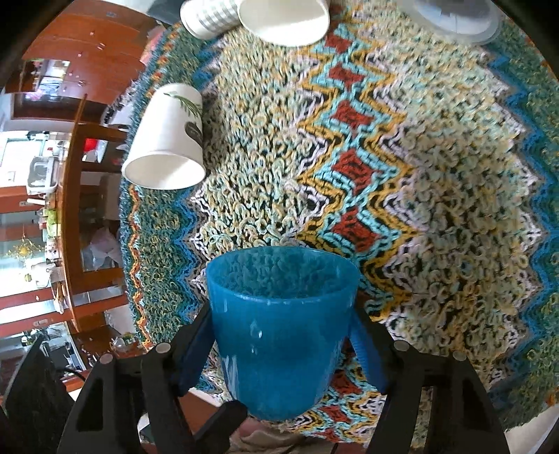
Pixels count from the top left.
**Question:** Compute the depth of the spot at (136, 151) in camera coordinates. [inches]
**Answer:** 4.6 inches

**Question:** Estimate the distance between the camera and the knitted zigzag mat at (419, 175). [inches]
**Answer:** 4.0 inches

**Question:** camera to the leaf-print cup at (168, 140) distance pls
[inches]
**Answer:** 4.8 inches

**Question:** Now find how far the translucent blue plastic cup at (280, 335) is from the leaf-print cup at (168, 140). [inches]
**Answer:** 5.5 inches

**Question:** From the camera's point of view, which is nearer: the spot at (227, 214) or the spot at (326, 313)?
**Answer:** The spot at (326, 313)

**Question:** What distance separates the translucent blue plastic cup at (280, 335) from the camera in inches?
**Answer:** 3.0 inches

